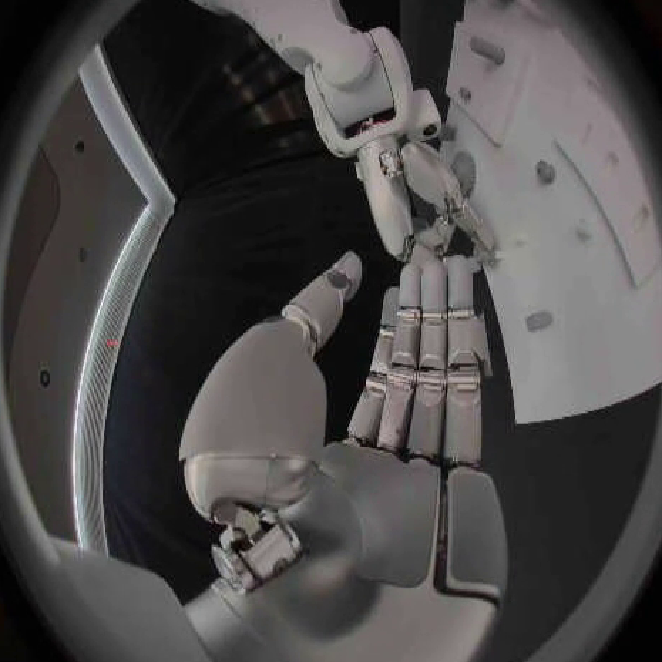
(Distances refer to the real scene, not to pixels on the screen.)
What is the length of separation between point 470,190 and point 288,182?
1.248 meters

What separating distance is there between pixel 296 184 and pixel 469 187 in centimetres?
118.4

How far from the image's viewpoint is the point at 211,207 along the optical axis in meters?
1.214

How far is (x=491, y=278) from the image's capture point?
19.1 centimetres

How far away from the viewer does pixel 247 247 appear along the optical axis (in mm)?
966

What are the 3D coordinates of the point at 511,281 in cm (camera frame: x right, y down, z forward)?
(20.1, -4.6, 15.6)

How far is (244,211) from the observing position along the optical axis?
1.107 meters

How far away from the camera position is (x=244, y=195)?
3.887 feet

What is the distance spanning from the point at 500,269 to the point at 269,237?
3.329 feet

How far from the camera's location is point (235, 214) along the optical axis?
1111 mm

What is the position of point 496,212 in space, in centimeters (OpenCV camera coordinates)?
(20.1, -11.8, 16.8)

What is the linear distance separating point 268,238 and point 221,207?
0.608 metres

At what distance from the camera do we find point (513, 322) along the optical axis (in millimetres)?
159

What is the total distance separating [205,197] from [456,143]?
179.7 cm

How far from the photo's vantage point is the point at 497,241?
0.171 metres

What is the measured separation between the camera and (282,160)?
129.0 centimetres

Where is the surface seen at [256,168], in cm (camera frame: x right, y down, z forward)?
(-61.4, -106.2, 132.0)
